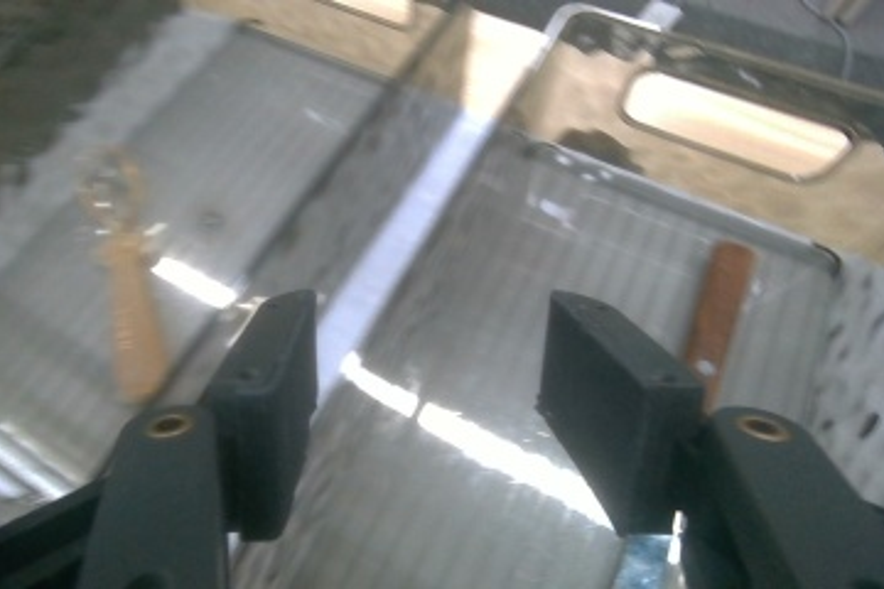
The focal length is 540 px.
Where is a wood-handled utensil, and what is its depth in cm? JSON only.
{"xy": [718, 305], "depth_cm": 22.8}
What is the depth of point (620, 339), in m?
0.080
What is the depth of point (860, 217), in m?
0.219
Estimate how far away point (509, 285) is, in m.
0.239
